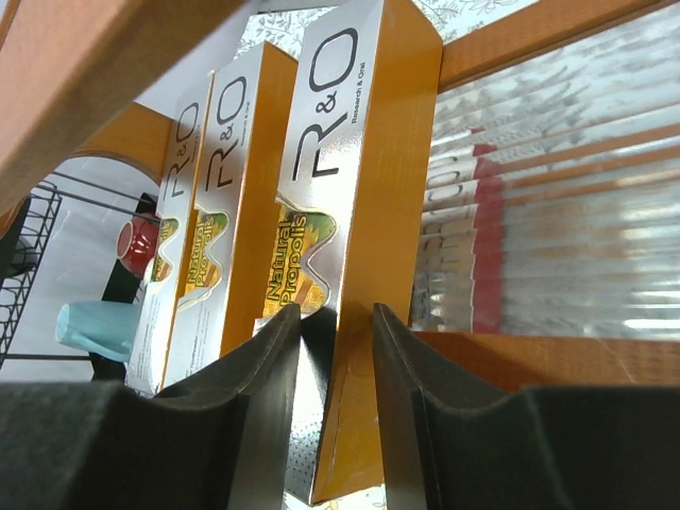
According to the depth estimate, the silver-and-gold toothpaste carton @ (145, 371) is 223 mm from the camera.
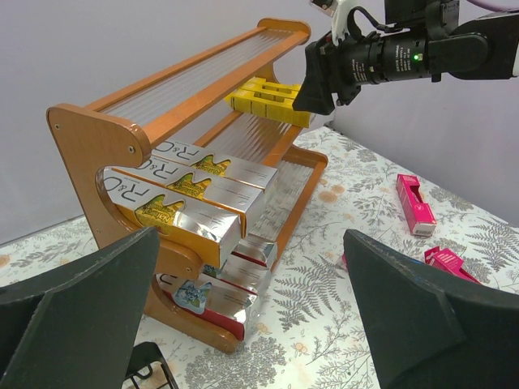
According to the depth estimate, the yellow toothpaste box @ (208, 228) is 316 mm from the camera.
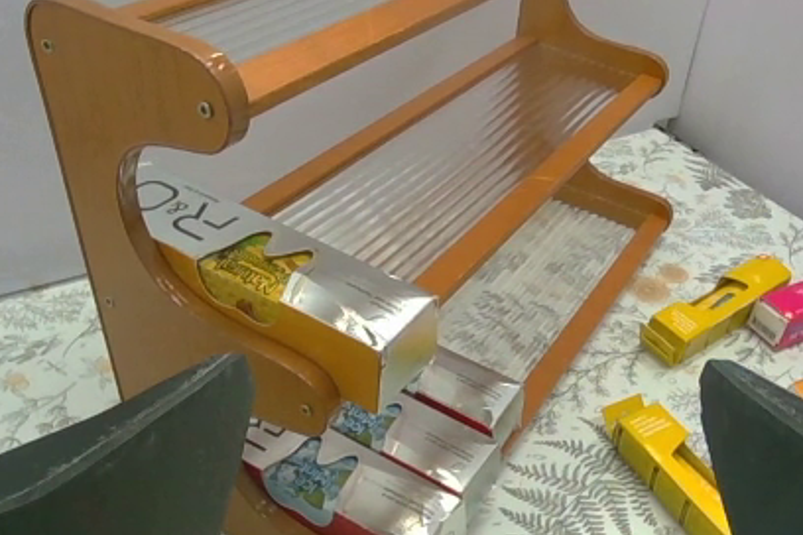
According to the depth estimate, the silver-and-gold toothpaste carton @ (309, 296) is 341 mm from the camera.
